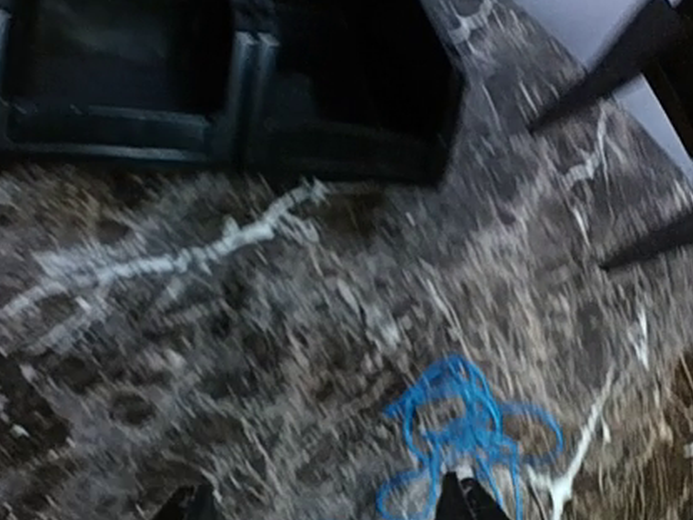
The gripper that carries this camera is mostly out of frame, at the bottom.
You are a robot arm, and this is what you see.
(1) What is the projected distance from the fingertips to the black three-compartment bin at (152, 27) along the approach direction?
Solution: ~29.2 centimeters
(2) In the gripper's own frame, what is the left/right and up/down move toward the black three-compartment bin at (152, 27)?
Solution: Left by 10.6 centimeters, up by 5.2 centimeters
